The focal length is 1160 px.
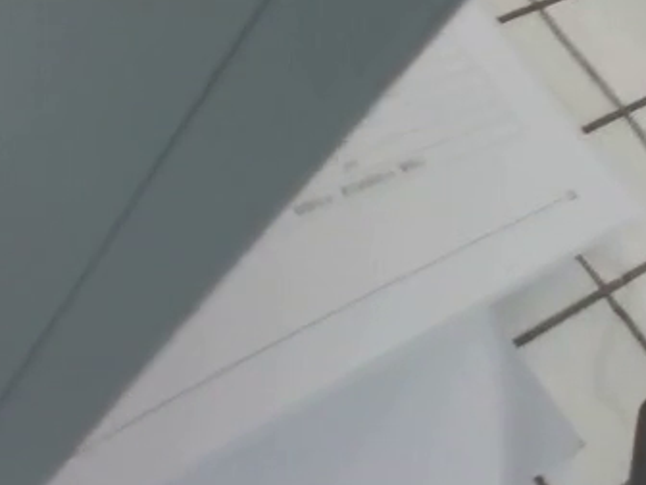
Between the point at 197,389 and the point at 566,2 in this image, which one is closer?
the point at 197,389

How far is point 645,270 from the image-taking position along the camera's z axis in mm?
329

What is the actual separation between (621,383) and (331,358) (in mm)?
82

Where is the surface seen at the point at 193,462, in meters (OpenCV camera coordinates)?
(-0.028, 0.048, 0.253)

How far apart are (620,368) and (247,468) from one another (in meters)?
0.108

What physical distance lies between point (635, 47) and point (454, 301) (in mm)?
125

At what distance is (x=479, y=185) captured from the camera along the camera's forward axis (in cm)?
31.0

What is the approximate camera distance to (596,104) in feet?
1.142

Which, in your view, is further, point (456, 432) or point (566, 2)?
point (566, 2)

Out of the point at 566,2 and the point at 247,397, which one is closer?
the point at 247,397

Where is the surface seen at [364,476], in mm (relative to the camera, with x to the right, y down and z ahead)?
(9, 54, 271)

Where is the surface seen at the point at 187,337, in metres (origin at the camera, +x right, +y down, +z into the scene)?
(-0.031, 0.022, 0.268)

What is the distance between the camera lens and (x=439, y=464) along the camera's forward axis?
0.918ft

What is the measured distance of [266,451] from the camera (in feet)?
0.869

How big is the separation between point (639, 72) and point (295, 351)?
0.158 meters

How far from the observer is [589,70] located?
0.355 m

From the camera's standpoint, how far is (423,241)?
0.967ft

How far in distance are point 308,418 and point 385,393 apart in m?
0.022

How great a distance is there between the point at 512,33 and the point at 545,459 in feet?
0.419

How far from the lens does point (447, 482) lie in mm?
279

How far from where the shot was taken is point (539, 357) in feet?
0.996
